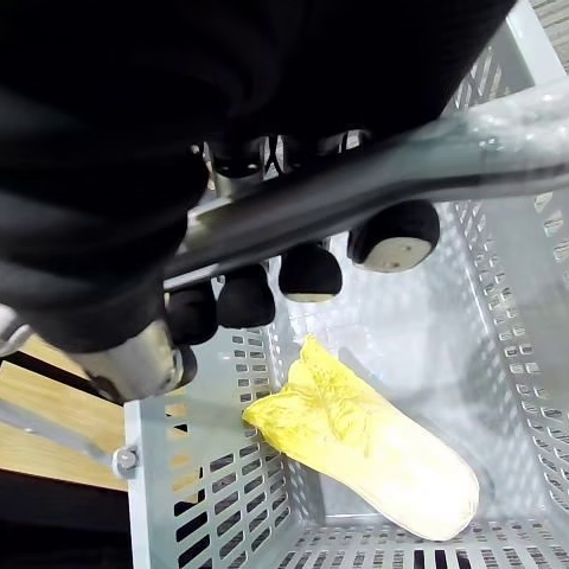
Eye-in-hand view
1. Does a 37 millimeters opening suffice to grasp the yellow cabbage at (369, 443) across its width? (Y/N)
N
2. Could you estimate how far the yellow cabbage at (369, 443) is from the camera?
about 28.8 centimeters
